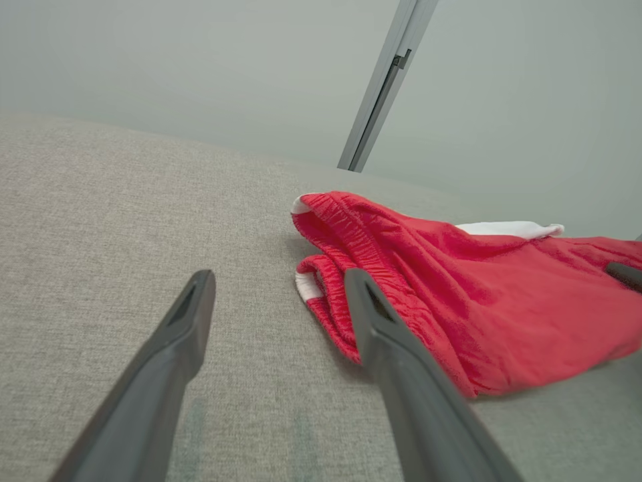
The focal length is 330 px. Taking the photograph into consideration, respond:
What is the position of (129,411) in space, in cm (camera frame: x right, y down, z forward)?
(-3.6, 3.2, 5.6)

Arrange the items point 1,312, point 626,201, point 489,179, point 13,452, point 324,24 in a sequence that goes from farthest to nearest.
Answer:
point 626,201
point 489,179
point 324,24
point 1,312
point 13,452

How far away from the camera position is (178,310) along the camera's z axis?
0.269 ft

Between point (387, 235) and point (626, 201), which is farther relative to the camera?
point (626, 201)

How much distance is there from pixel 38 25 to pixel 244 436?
677mm

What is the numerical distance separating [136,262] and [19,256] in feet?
0.20

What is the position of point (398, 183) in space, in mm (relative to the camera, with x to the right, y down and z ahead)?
(101, -75, 447)

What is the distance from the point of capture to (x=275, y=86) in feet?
2.00

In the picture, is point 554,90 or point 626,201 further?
point 626,201

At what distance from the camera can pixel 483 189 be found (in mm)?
865

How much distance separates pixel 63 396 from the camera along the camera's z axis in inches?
4.68

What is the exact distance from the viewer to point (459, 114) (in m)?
0.73

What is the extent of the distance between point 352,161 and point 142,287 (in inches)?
25.21

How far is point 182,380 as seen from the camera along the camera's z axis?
7.1cm

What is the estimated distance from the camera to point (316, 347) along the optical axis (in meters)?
0.18

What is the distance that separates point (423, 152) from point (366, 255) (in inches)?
24.72

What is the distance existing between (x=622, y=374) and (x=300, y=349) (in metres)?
0.27

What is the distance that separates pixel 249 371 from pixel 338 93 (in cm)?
60.7

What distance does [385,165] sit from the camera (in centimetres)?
77.6

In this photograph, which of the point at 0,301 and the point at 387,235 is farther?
the point at 387,235

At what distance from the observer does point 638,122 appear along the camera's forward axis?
818mm

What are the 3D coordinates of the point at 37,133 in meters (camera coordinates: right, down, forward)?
(-0.257, -0.099, 0.271)

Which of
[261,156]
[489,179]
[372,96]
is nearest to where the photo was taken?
[261,156]
